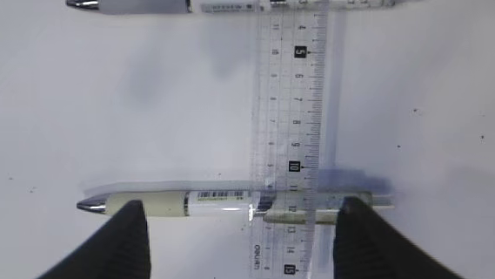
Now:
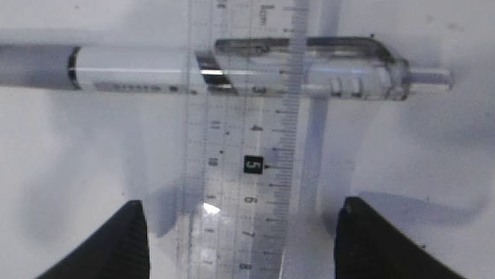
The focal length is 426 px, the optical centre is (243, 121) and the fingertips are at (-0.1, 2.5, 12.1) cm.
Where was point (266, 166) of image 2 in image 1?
[308, 52]
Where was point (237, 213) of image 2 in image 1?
[290, 85]
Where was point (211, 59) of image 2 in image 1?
out of view
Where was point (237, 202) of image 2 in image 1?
[291, 78]
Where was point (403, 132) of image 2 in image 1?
[393, 29]
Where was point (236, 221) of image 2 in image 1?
[290, 91]
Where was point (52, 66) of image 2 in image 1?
out of view
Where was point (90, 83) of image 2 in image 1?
[199, 6]
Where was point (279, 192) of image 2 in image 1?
[317, 69]
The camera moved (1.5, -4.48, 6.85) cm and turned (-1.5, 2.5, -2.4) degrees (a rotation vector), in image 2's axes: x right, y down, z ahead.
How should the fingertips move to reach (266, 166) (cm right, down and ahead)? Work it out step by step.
In image 1: (308, 52)
Lens distortion: small
With the camera's turn undone = (308, 52) rotated by (1.5, -2.5, 2.4) degrees = (292, 43)
Parallax in y = 43 − 166 = -123 px
Pixels from centre = 43 − 121 = -78 px
Depth = (focal length × move down − pixels from centre × move ahead) / parallax = (426 × (-4.48) − (-78) × 6.85) / (-123) = (-1908.48 − (-534.3)) / (-123) = -1374.18 / (-123) = 11.2 cm
Right of the camera = (x − centre x) × depth / focal length = (266 − 243) × 11.2 / 426 = 0.6 cm
Down from the camera = (y − centre y) × depth / focal length = (166 − 121) × 11.2 / 426 = 1.2 cm
Offset = (right, down, depth) − fingertips = (0.6, 1.2, 11.2) − (-0.1, 2.5, 12.1) = (0.7, -1.3, -0.9) cm
Between the fingers? maybe
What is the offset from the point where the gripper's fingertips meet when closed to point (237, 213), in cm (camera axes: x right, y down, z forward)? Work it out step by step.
In image 1: (290, 85)
Lens distortion: small
With the camera's turn undone = (290, 85) rotated by (1.5, -2.5, 2.4) degrees = (273, 76)
Parallax in y = 76 − 213 = -137 px
Pixels from centre = 76 − 121 = -45 px
Depth = (focal length × move down − pixels from centre × move ahead) / parallax = (426 × (-4.48) − (-45) × 6.85) / (-137) = (-1908.48 − (-308.25)) / (-137) = -1600.23 / (-137) = 11.7 cm
Right of the camera = (x − centre x) × depth / focal length = (237 − 243) × 11.7 / 426 = -0.2 cm
Down from the camera = (y − centre y) × depth / focal length = (213 − 121) × 11.7 / 426 = 2.5 cm
Offset = (right, down, depth) − fingertips = (-0.2, 2.5, 11.7) − (-0.1, 2.5, 12.1) = (-0.1, 0.0, -0.4) cm
Between the fingers? yes
